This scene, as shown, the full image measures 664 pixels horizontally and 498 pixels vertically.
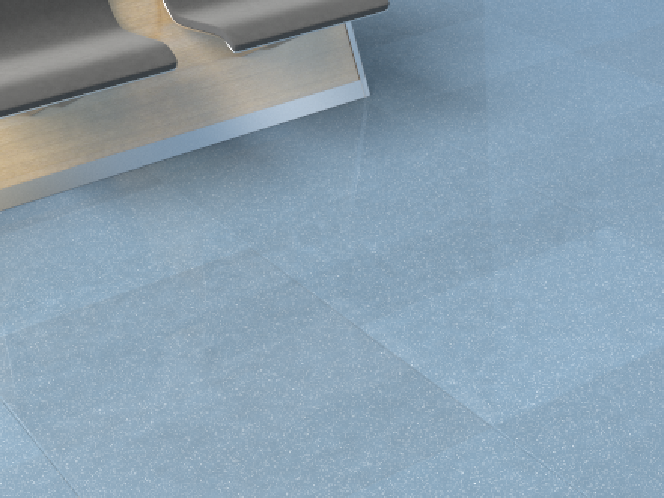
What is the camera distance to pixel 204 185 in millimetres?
3701

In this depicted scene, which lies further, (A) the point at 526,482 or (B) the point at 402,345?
(B) the point at 402,345

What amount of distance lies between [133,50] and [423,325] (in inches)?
43.4

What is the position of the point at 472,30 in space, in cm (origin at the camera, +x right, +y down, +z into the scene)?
(48, -75, 463)

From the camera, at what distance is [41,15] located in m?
3.67

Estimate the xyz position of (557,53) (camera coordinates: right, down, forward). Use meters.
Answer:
(0.74, -0.64, 4.37)

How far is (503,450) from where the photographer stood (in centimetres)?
253

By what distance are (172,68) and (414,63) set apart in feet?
3.77

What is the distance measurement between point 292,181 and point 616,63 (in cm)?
123

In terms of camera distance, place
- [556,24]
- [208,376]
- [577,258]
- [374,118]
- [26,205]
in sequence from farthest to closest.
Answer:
[556,24] → [374,118] → [26,205] → [577,258] → [208,376]

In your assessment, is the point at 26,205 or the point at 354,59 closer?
the point at 26,205

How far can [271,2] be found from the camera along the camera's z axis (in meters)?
3.78

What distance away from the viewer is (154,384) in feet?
9.34

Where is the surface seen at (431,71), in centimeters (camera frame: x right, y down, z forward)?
(32, -57, 432)

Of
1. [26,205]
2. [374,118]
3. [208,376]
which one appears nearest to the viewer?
[208,376]

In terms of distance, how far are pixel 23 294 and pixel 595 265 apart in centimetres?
136

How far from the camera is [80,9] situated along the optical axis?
3715 mm

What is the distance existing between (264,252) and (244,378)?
1.85ft

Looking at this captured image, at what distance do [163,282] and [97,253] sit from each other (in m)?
0.25

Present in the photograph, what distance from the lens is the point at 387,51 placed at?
451 cm

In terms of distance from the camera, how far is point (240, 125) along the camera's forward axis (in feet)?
13.1

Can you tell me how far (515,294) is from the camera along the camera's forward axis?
3.04 meters

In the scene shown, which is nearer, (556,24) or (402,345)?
(402,345)
